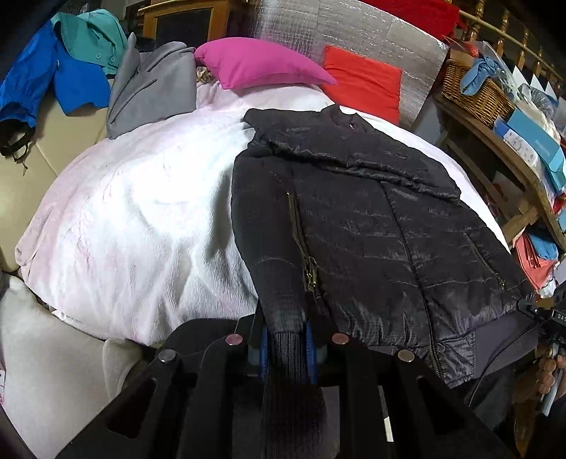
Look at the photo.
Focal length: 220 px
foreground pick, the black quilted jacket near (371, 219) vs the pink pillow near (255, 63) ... the black quilted jacket
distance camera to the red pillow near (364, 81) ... 0.733m
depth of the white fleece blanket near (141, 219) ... 0.245m
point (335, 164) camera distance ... 0.315m
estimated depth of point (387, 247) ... 0.227m
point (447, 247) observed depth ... 0.255m
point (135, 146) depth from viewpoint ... 0.350m
